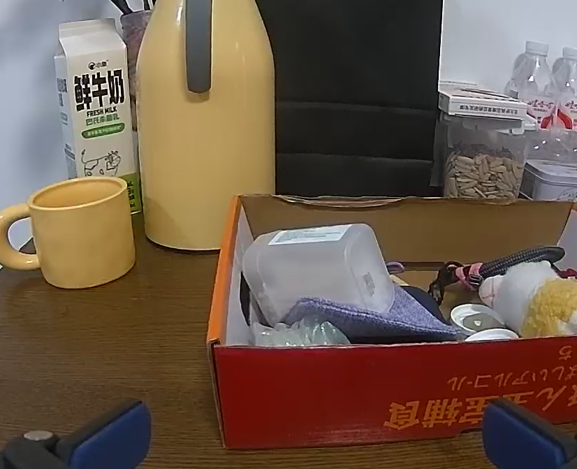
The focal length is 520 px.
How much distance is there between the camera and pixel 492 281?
1.185 ft

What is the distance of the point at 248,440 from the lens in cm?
25.9

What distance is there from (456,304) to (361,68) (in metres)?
0.307

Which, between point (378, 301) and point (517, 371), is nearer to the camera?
point (517, 371)

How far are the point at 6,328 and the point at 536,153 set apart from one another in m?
0.669

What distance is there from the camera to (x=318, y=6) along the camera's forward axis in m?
0.561

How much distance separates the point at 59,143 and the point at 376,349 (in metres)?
0.663

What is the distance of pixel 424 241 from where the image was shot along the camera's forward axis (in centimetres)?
46.5

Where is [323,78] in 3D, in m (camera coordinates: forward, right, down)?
(0.590, 0.039, -0.182)

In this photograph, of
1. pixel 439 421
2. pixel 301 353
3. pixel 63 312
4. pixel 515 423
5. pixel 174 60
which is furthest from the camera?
pixel 174 60

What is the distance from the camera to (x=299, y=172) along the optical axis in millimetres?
624

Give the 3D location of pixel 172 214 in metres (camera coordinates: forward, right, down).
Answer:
(0.494, -0.111, -0.020)

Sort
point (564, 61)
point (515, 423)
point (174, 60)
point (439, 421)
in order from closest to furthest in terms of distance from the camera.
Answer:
point (515, 423) < point (439, 421) < point (174, 60) < point (564, 61)

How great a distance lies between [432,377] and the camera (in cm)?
24.4

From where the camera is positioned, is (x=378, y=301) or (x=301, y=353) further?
(x=378, y=301)

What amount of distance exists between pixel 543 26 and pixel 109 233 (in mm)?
636

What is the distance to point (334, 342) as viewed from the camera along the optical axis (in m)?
0.269

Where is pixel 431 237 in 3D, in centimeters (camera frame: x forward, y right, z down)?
(46.4, 13.0, 0.2)

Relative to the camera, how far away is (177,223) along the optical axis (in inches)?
19.55

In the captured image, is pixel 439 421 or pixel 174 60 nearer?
pixel 439 421

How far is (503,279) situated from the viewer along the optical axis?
35.0 cm

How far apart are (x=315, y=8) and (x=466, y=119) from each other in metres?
0.216

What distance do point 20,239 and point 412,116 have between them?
0.645 m
